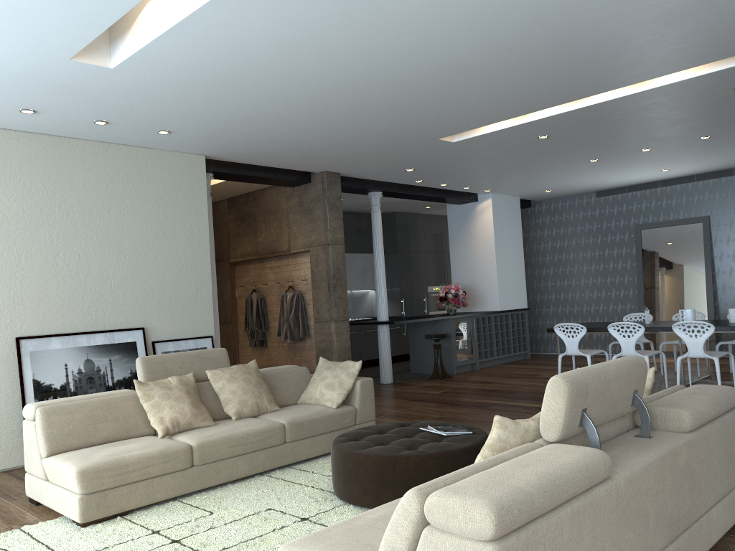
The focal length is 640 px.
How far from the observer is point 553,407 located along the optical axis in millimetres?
2442

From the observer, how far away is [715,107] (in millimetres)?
6426

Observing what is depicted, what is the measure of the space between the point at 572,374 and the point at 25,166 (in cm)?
528

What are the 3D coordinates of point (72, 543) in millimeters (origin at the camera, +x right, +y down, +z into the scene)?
(-1646, 1498, 3556)

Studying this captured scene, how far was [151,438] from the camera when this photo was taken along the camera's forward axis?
4.53m

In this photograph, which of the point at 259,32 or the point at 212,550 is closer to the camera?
the point at 212,550

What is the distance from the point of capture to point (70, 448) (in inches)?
168

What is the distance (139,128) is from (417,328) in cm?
598

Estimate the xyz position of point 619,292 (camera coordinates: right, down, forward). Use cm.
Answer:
(452, 30, 1139)

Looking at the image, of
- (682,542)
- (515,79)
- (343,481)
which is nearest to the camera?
(682,542)

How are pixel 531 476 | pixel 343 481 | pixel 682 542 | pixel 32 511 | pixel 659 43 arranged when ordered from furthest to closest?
pixel 659 43 → pixel 32 511 → pixel 343 481 → pixel 682 542 → pixel 531 476

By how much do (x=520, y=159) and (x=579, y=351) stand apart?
103 inches

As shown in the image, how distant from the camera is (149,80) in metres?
4.71

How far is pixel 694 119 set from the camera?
686cm

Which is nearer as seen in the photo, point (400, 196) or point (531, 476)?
point (531, 476)

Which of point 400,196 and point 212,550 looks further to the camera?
point 400,196

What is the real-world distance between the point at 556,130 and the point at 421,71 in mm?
2691

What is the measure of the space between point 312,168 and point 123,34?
13.0 feet

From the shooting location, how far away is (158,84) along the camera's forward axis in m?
4.80

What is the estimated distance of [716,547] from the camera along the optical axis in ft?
9.94

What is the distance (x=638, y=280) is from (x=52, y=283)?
9188 millimetres

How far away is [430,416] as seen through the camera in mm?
6742

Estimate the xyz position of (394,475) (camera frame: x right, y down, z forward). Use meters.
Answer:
(0.16, 1.17, 3.73)
